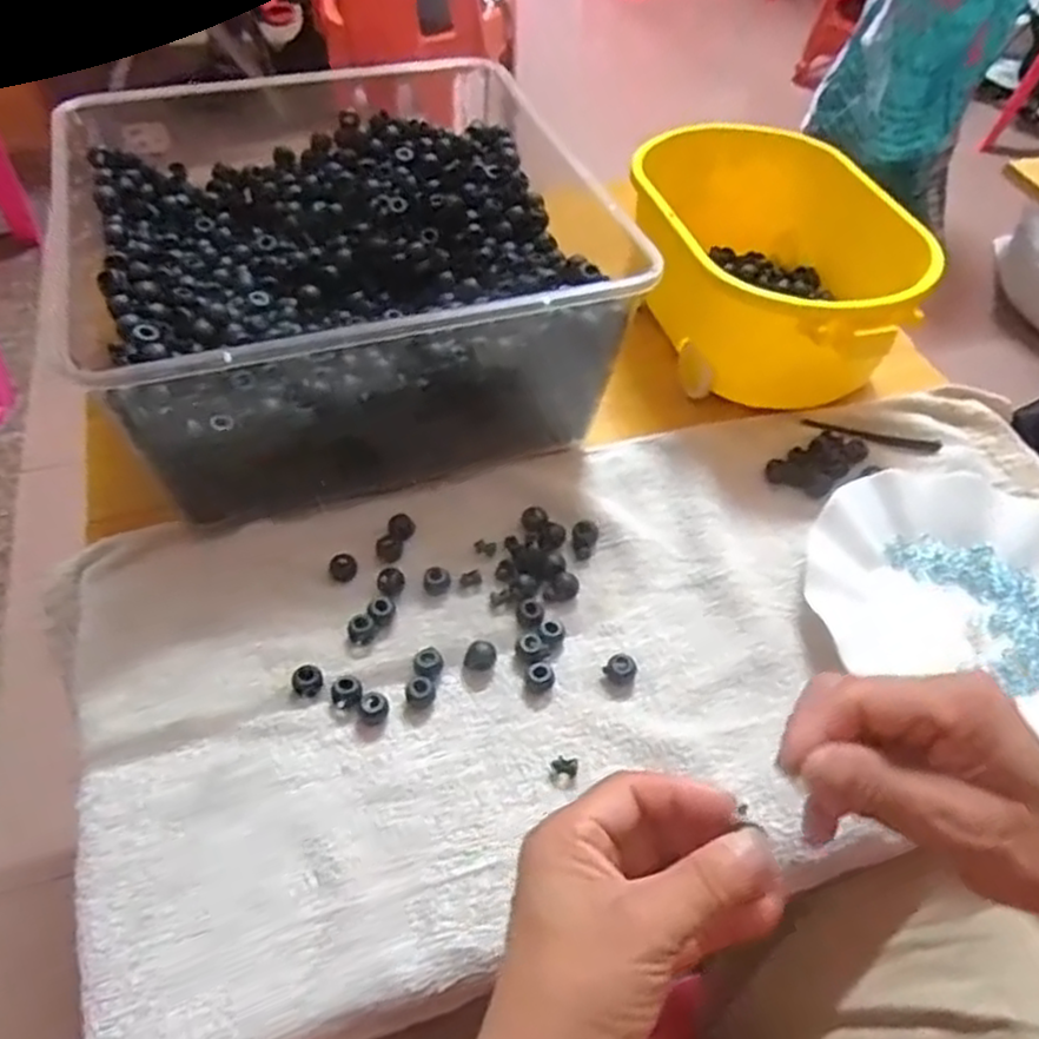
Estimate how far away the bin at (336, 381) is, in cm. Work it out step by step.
Edges: (45, 272), (661, 272)
Actual size ≈ 38.9 cm
Size in pixels = 661 - 45 = 616 px
Focal length ≈ 840 px
Depth = focal length × actual size / size in pixels = 840 × 38.9 / 616 = 53.0 cm
